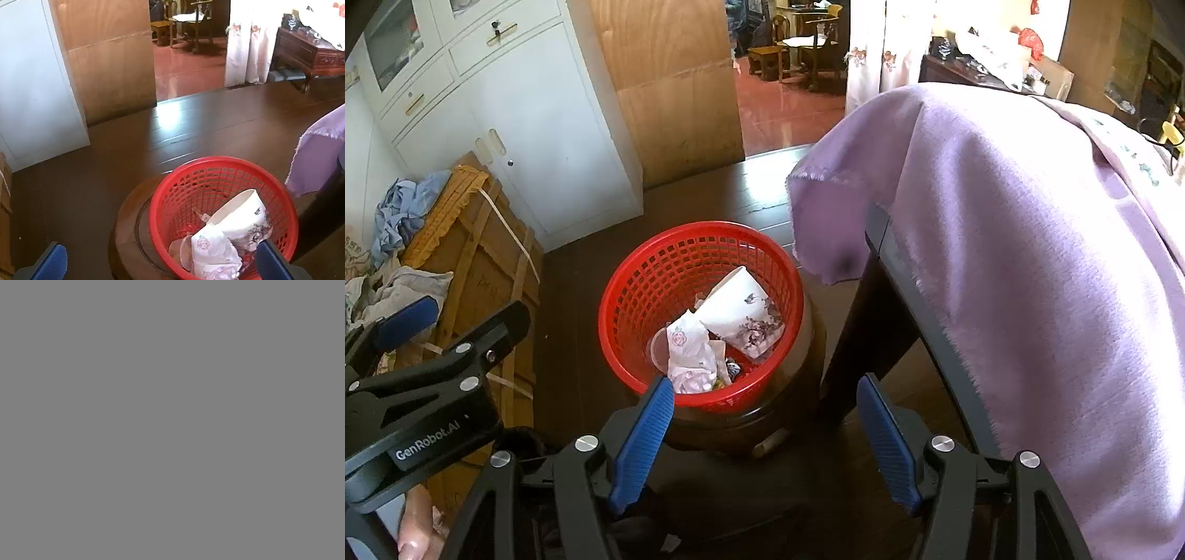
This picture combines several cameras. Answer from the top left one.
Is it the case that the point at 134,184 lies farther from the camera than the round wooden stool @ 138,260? Yes.
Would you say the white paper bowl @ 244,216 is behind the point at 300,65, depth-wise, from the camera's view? No.
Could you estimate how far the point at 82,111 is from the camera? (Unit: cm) 136 centimeters.
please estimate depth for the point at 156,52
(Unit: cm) 263 centimeters.
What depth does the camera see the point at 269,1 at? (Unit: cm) 143 centimeters.
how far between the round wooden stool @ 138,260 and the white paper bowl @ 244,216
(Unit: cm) 22 centimeters.
